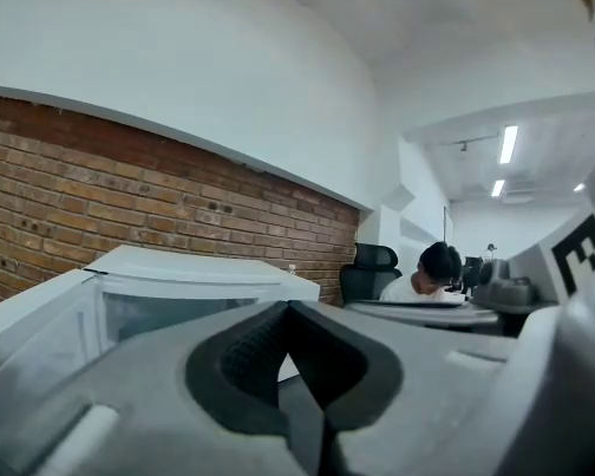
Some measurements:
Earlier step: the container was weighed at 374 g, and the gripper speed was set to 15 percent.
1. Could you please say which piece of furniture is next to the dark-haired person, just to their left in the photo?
A black chair with a headrest
2. Say whether the spot at (189, 279) sits closer to the lens than the surface at (231, 222) does. Return JSON.
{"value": true}
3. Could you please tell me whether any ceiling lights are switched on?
Yes, there are lit ceiling lights on the right side of the room.
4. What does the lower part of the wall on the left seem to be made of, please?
Reddish-brown brick
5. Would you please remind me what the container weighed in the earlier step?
The container weighed 374 g.
6. how far the surface at (195, 91) from the spot at (189, 279)
Give it in centimeters. Return JSON.
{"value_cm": 70.1}
